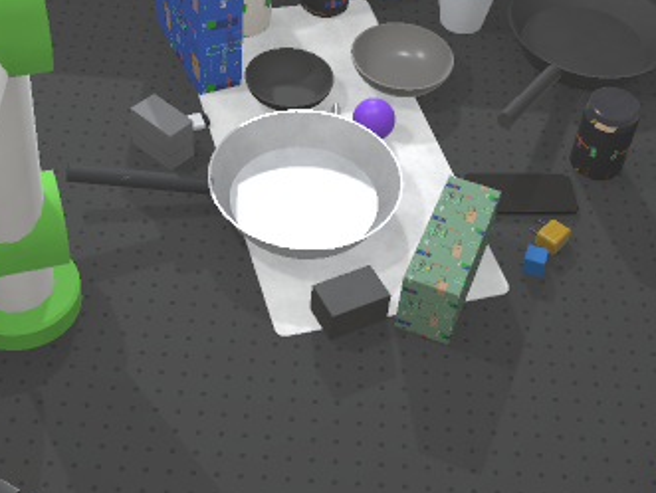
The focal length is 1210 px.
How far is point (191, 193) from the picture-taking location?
147.1 cm

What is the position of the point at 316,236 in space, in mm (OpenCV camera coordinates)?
(-14, -13, 1475)

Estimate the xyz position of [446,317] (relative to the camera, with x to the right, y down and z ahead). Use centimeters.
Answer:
(13.3, 7.9, 135.4)

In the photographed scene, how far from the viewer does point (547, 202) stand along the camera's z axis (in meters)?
1.536

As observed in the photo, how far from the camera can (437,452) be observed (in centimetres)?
129.4

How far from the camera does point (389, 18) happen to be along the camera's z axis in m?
1.775

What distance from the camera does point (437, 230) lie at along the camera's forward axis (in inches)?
54.35

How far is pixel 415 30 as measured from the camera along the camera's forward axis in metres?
1.701

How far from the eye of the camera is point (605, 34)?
1782 mm

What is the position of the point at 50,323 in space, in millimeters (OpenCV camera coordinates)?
(-301, 83, 1329)

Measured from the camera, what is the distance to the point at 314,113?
1.562 meters

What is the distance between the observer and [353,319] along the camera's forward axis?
1.371 metres
